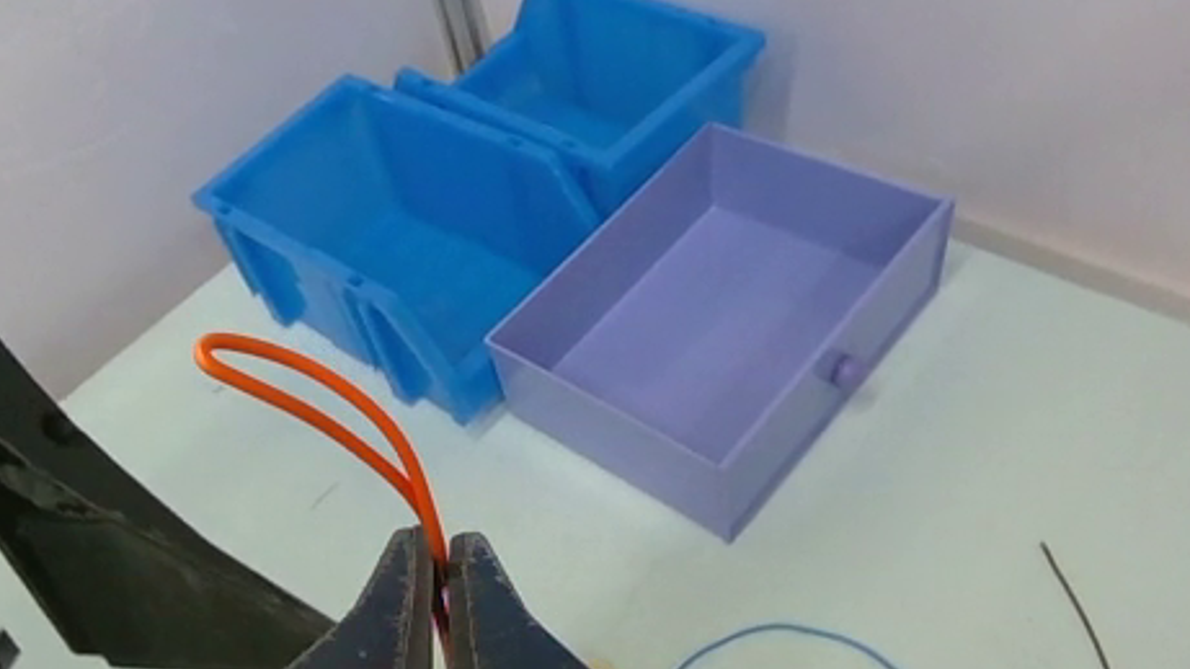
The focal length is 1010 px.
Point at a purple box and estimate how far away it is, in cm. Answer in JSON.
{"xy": [687, 352], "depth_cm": 63.2}
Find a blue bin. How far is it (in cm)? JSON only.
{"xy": [391, 223], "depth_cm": 78.0}
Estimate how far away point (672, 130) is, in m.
0.626
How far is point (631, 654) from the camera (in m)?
0.524
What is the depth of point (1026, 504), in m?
0.520
